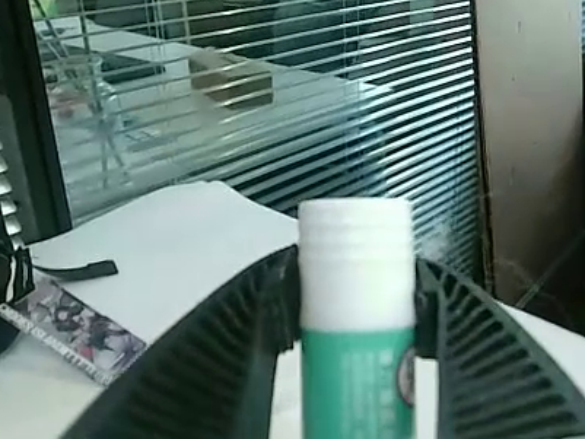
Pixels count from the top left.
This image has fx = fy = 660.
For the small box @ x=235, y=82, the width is 68 mm.
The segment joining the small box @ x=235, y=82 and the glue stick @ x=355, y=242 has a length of 804 mm.
